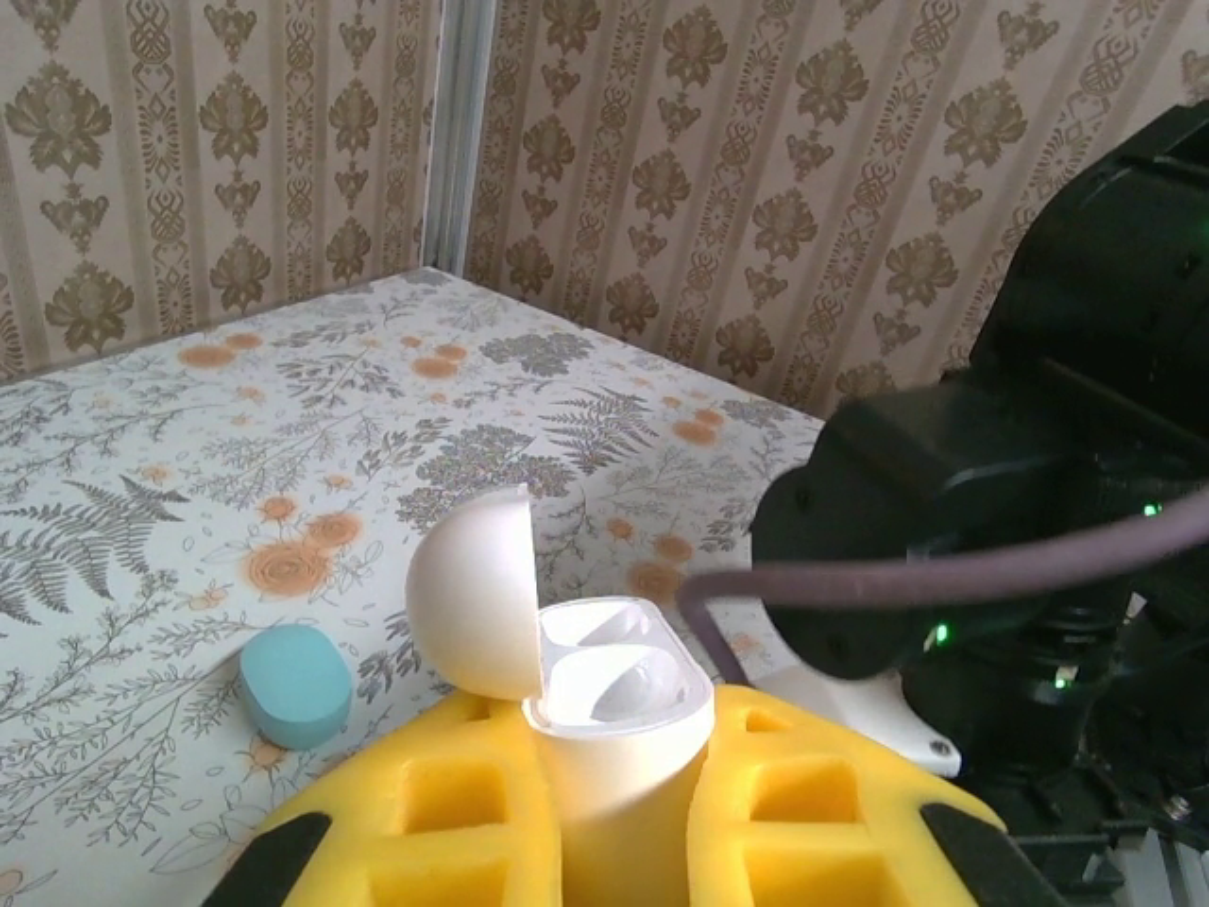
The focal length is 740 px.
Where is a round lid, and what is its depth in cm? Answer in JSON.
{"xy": [473, 575], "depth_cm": 7.3}
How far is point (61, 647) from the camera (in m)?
0.338
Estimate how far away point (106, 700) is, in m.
0.321
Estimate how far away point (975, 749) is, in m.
0.237
